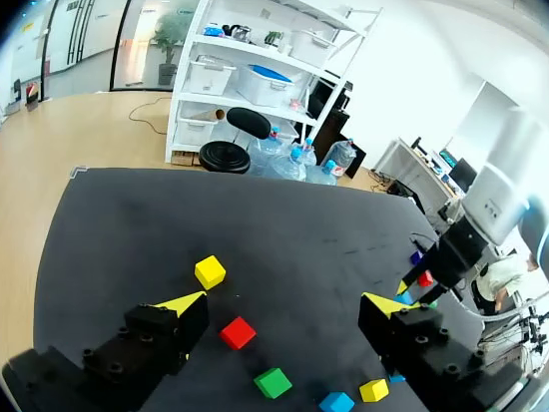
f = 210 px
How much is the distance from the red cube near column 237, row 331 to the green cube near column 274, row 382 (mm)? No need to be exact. 77
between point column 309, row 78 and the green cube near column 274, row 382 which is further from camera point column 309, row 78
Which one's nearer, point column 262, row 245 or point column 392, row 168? point column 262, row 245
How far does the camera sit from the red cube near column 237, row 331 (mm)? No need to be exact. 210
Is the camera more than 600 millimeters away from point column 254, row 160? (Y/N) Y
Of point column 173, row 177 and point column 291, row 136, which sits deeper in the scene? point column 291, row 136
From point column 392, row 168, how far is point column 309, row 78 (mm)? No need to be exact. 1923
